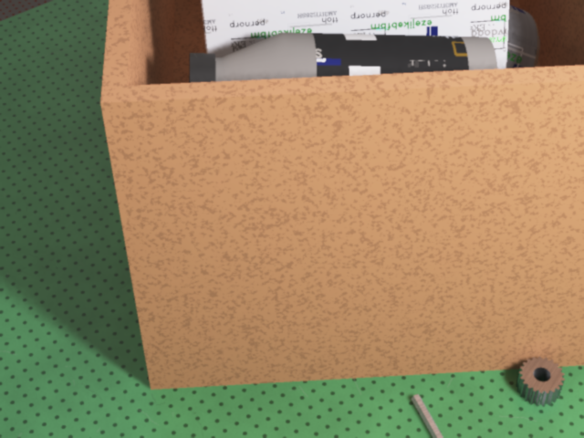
Which is nearest the camera out of the point at 119,223 and the gear at 540,381? Answer: gear at 540,381
How far is the point at 438,305 from where the picture was taken? Answer in meters. Leave out the unit. Answer: 0.60
the depth at the point at 180,58? Answer in meters. Leave out the unit. Answer: 0.84
Checking: how far is the point at 539,380 from my camera right now? Answer in meters. Leave out the unit. Answer: 0.64
Can you tell how far the point at 163,270 is from the camera? Answer in meters. Leave out the unit. Answer: 0.56
How far from the camera would you say the point at 167,94 is? Answer in meters. Leave out the unit. Answer: 0.48
